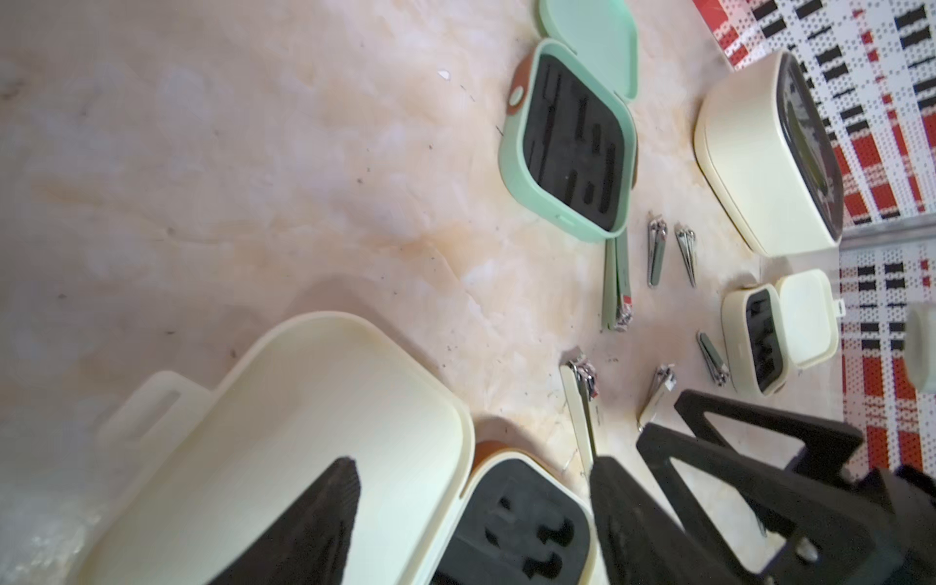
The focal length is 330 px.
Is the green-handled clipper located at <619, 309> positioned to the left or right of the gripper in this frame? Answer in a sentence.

In the photo, the green-handled clipper located at <619, 309> is found to the right of the gripper.

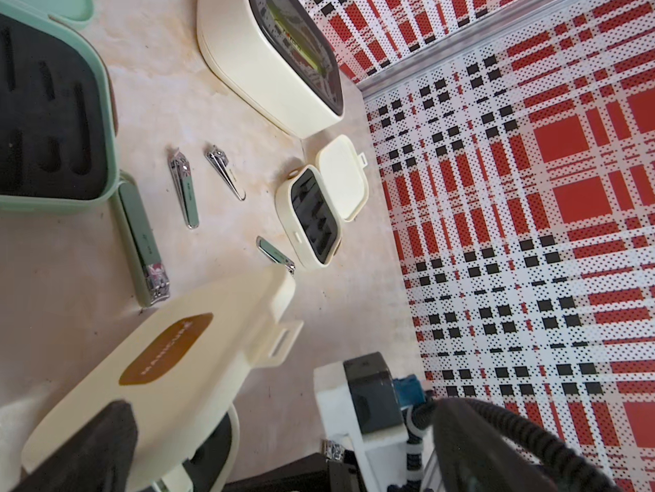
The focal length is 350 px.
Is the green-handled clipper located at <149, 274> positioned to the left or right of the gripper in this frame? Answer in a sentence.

In the photo, the green-handled clipper located at <149, 274> is found to the left of the gripper.

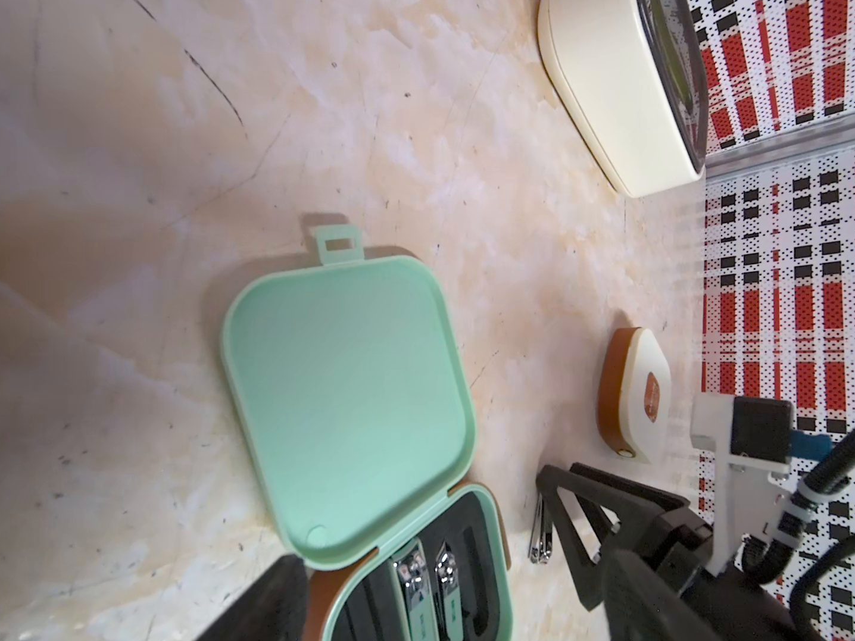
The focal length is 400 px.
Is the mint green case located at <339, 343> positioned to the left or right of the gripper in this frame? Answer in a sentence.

In the photo, the mint green case located at <339, 343> is found to the left of the gripper.

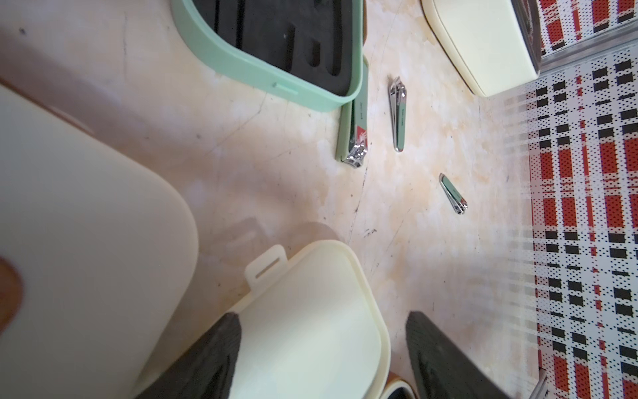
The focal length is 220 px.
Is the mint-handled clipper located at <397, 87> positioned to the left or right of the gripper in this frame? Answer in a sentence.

In the photo, the mint-handled clipper located at <397, 87> is found to the right of the gripper.

